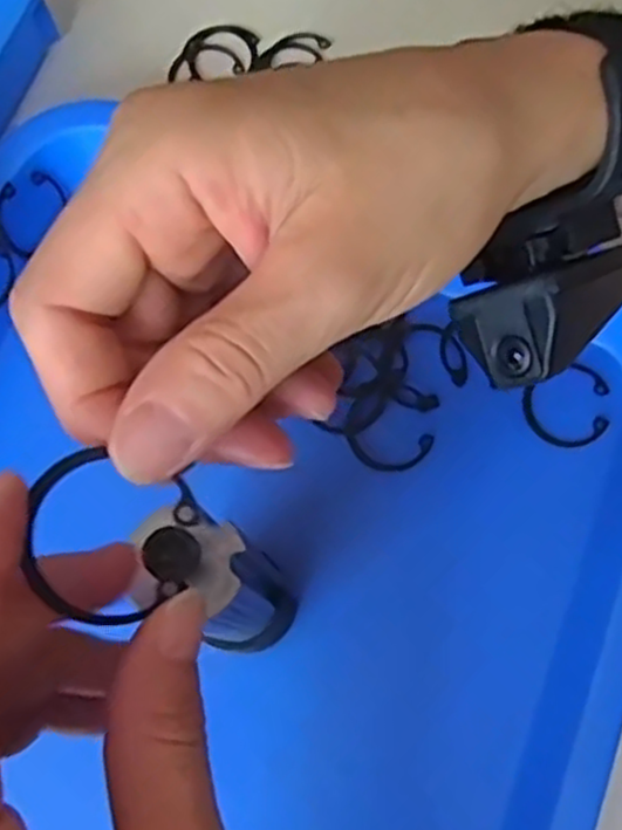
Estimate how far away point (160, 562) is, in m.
0.172
